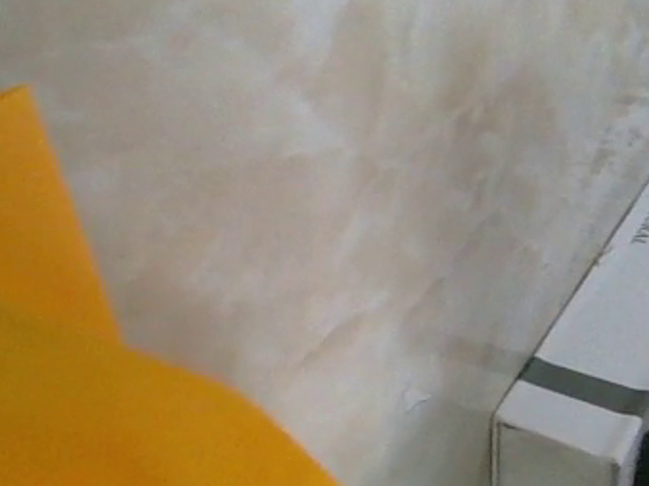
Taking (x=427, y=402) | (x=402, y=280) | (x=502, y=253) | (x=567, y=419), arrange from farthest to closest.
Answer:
(x=567, y=419)
(x=502, y=253)
(x=427, y=402)
(x=402, y=280)

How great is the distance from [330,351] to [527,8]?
0.10 meters

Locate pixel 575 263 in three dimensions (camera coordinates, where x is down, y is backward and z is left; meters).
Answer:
(0.008, -0.284, -0.091)

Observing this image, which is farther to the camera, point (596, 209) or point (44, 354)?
point (596, 209)

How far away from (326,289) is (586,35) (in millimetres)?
141

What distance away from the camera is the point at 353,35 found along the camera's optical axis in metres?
0.13

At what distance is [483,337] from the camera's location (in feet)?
0.73

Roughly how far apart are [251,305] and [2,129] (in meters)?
0.06

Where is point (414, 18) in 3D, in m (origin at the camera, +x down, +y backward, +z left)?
(-0.043, -0.149, -0.017)

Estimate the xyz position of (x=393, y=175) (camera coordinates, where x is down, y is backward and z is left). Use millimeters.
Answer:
(-14, -155, -14)

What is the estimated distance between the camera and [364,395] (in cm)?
16.6

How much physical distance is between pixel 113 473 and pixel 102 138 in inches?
1.64

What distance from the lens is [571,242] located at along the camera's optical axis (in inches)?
10.75

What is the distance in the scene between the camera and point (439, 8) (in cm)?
15.6

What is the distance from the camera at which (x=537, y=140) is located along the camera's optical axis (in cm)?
22.1

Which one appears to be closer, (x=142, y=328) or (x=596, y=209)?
(x=142, y=328)

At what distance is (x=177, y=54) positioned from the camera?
9.9cm

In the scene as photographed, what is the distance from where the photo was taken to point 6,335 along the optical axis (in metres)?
0.08

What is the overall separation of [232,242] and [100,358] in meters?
0.03

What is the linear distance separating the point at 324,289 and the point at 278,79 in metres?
0.04

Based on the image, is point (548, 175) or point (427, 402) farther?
point (548, 175)

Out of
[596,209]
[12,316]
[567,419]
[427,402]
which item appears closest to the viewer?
[12,316]

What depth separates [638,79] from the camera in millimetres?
299
